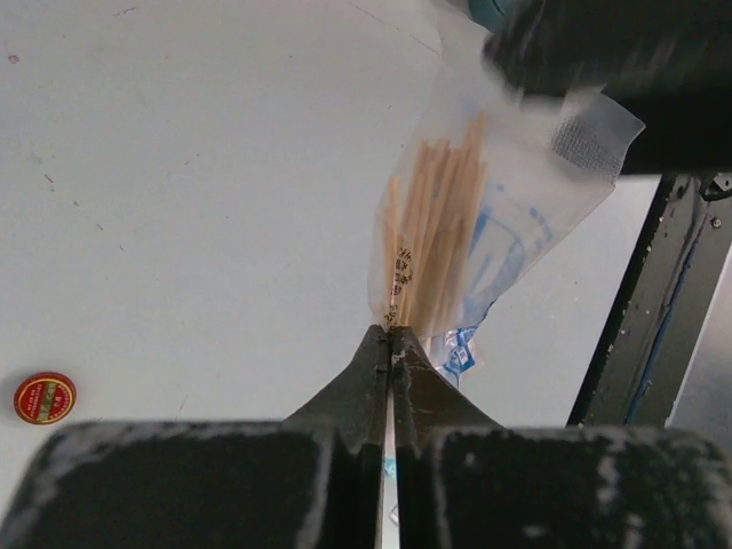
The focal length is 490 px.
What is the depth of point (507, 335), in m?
0.394
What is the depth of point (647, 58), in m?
0.071
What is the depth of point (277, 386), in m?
0.308
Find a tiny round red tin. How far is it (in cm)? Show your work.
Pixel: (46, 391)
Edge pixels: (45, 372), (45, 423)
Size in the image = 423 - 372 = 51 px
Physical size ≈ 2.6 cm
Depth = focal length · physical size / size in the image = 490 · 2.6 / 51 = 25.0 cm
